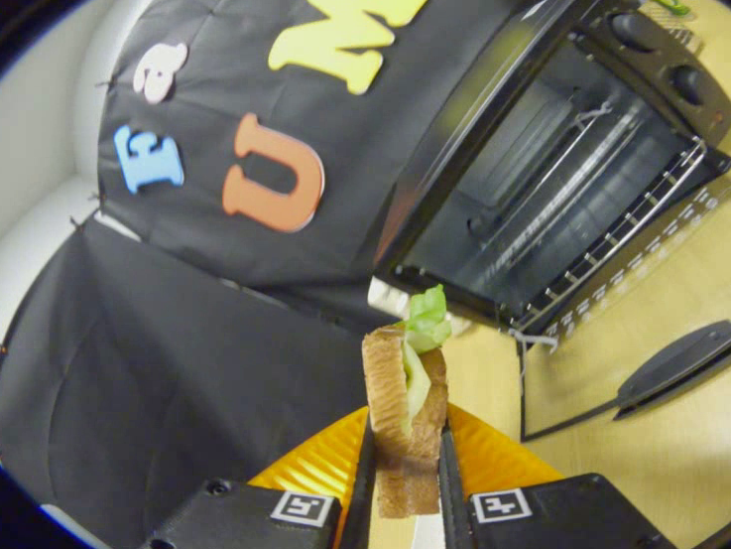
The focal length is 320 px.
(1) Find which of the orange plate at (304, 466) and the sandwich at (408, 416) lies farther from the camera.
Solution: the sandwich
(2) Along the viewing direction, how far away is the point at (479, 118)? (in millimetres)
Solution: Maybe 143 mm.
(3) Would you say the point at (201, 180) lies more than 420 mm from where the camera is? (Y/N)
Solution: Y
(4) depth of the point at (304, 138)
(in millimetres)
Solution: It's about 635 mm away.
(5) how far the orange plate at (304, 466) from the sandwich at (408, 416)
(in millimetres)
Solution: 45 mm or so.
(6) Please compute the straight-line distance between the point at (201, 180) and the point at (479, 118). (in millimetres)
Solution: I get 860 mm.
